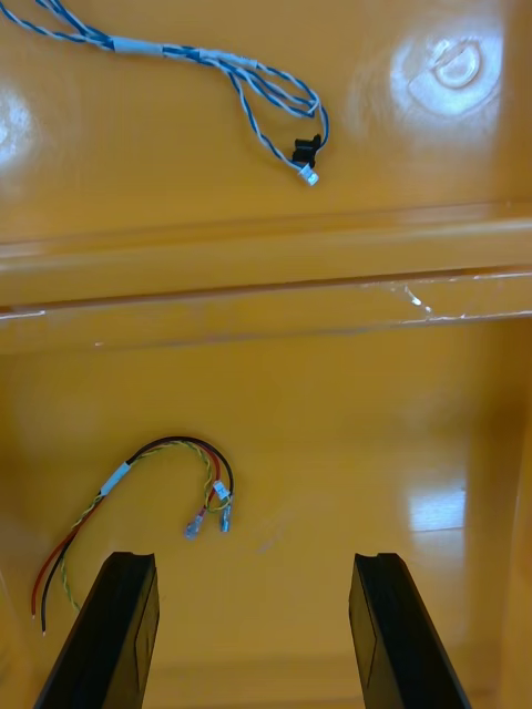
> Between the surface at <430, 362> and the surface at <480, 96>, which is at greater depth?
surface at <430, 362>
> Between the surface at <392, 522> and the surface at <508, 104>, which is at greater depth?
surface at <392, 522>
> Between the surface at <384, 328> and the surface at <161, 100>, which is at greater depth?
surface at <161, 100>
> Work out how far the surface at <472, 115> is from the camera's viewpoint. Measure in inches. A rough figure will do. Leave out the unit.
7
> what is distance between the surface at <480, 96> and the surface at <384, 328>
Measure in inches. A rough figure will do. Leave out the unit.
5
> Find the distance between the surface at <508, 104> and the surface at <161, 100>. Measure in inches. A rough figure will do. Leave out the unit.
6
